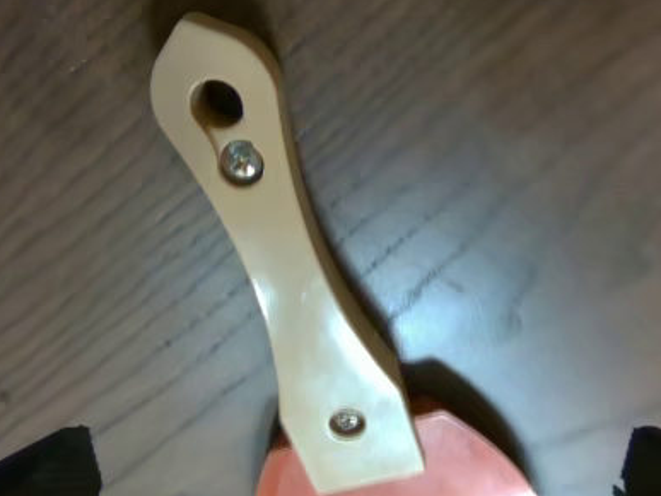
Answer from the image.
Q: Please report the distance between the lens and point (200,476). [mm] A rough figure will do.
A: 182 mm
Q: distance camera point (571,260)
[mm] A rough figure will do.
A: 143 mm
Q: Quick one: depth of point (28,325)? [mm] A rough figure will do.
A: 156 mm
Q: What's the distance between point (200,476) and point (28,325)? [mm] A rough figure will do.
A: 72 mm
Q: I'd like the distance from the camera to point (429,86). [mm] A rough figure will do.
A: 124 mm
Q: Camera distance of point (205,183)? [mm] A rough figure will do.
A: 119 mm
